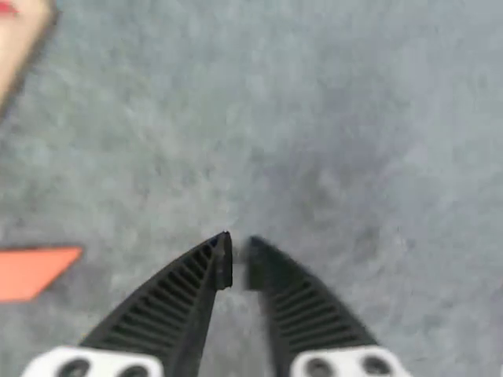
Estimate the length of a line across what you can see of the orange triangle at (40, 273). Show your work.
Real span ≈ 2.4 cm
Edge pixels: (39, 249), (41, 291)
Apparent span = √((41 − 39)² + (291 − 249)²) = 42 px
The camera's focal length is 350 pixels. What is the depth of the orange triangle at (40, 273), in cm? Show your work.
Distance = focal length × real span / apparent span = 350 × 2.4 / 42 = 20.0 cm
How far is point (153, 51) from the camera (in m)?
0.220
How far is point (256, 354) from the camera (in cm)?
24.0
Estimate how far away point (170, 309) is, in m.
0.090
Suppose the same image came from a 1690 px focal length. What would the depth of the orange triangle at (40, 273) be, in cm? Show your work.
Distance = focal length × real span / apparent span = 1690 × 2.4 / 42 = 96.6 cm
